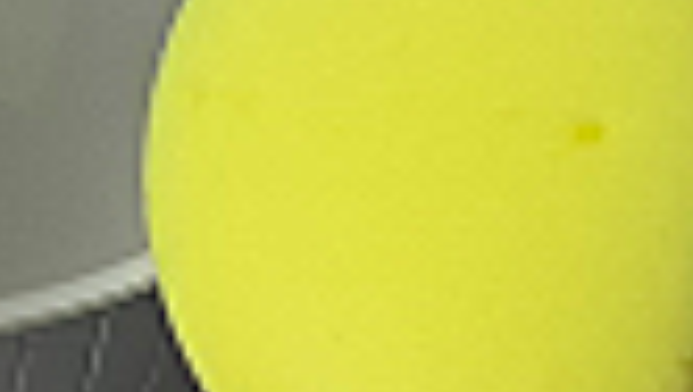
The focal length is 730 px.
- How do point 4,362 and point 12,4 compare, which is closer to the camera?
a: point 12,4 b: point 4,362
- a
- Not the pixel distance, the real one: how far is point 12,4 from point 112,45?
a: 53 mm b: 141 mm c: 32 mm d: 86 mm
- a
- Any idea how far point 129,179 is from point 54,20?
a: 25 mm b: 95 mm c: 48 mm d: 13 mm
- b
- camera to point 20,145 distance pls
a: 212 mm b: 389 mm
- b
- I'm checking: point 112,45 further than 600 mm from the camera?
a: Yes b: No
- b
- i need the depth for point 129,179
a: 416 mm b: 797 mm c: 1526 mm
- a
